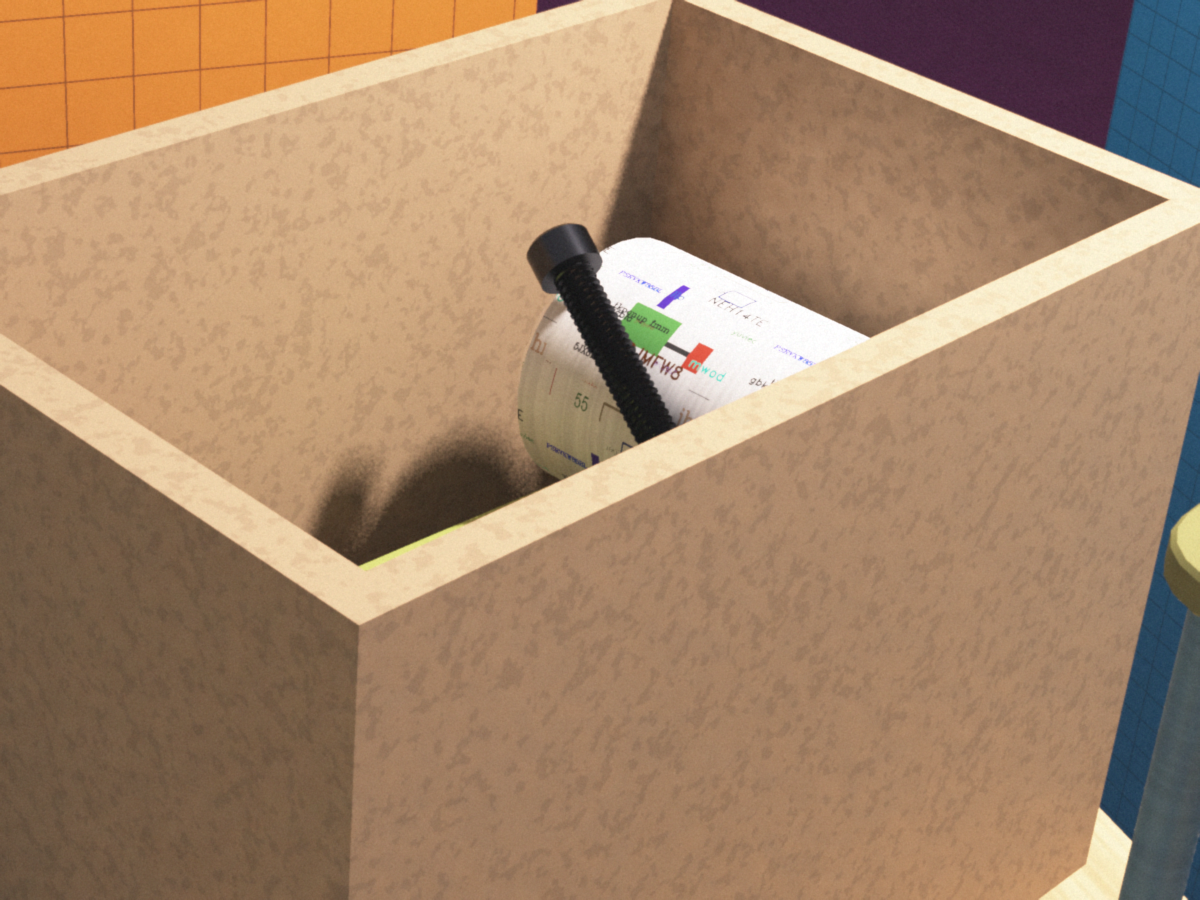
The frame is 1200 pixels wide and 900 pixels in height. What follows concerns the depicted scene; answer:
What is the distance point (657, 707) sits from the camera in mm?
541

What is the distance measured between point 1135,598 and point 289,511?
0.24 meters

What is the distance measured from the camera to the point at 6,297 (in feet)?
2.00

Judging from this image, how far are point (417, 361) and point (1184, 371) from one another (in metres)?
0.22

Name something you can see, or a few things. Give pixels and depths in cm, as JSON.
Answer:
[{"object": "bolt", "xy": [599, 325], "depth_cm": 67.5}]

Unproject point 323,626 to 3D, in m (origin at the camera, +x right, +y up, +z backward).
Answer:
(-0.051, -0.033, -0.462)

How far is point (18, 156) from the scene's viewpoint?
104.0 centimetres

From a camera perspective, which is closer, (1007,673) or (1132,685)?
(1007,673)

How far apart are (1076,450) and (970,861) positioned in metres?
0.13

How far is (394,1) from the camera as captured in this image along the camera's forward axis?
107.9cm

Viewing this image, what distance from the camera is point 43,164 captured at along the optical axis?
0.61 m

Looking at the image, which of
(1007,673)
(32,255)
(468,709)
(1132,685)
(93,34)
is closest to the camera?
(468,709)

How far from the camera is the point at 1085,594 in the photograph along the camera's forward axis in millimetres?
679

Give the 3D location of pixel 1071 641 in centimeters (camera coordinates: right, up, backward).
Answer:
(12.9, -5.2, -68.5)

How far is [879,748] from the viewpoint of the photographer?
62.7 centimetres

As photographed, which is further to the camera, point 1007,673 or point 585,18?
point 585,18

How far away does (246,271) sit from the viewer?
664mm

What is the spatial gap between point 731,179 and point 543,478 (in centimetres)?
11.6
